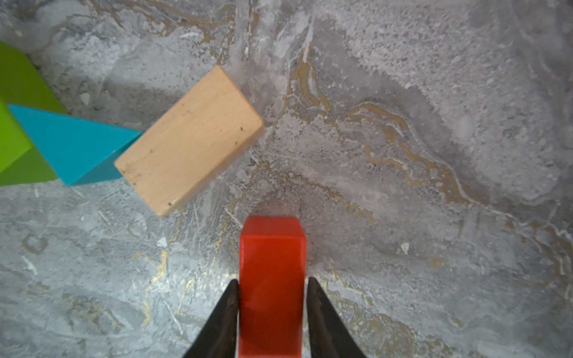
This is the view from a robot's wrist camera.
> Tell me the horizontal and vertical moves to align the end effector with the red block at (273,239). Give it in meters. Return JSON. Use signs: + is left and up.
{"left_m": 0.001, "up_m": 0.030}
